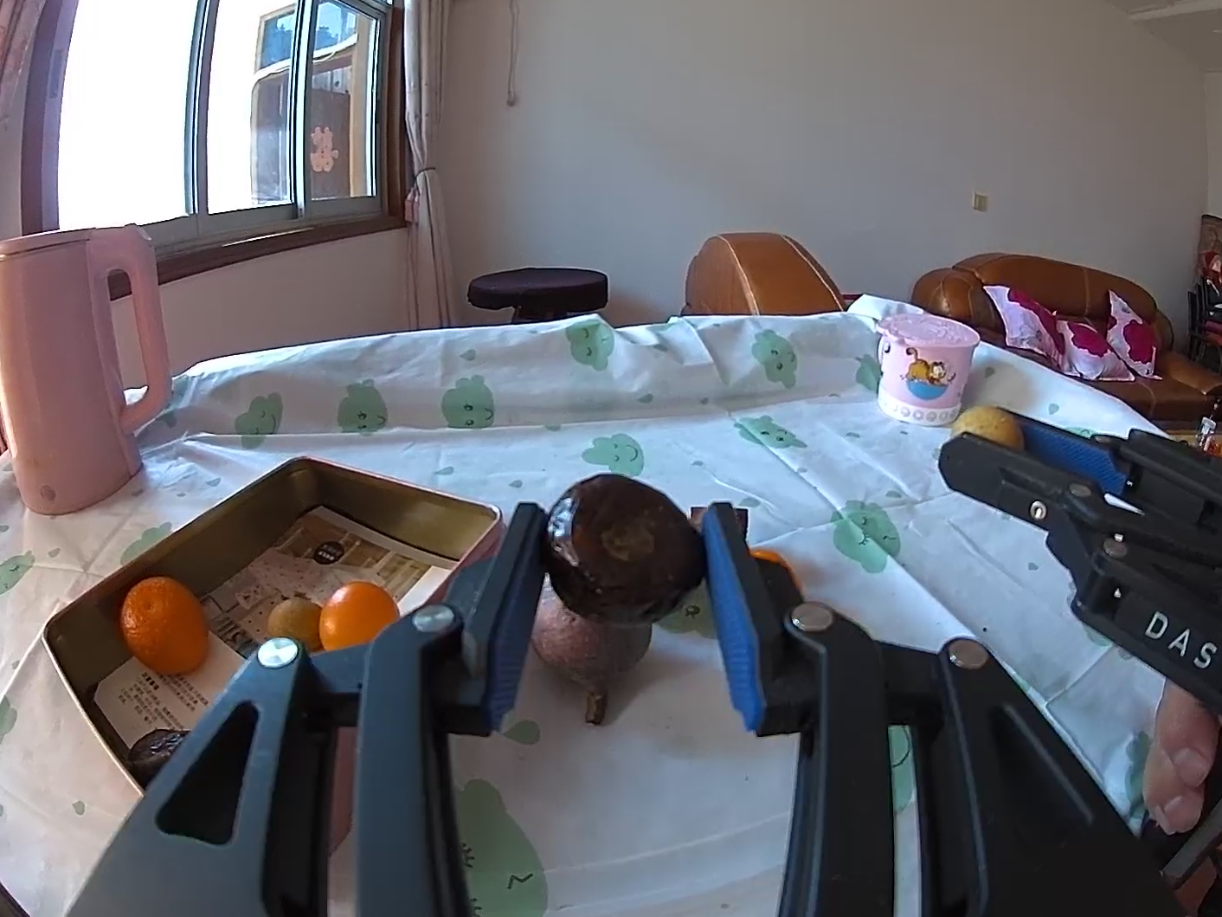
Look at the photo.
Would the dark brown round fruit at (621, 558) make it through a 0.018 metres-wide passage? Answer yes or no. no
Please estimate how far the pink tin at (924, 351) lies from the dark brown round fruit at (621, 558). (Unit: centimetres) 40.9 centimetres
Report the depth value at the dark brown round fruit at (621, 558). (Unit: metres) 0.103 metres
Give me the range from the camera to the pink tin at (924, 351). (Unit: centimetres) 41.0 centimetres
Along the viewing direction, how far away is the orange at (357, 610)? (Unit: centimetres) 18.3 centimetres
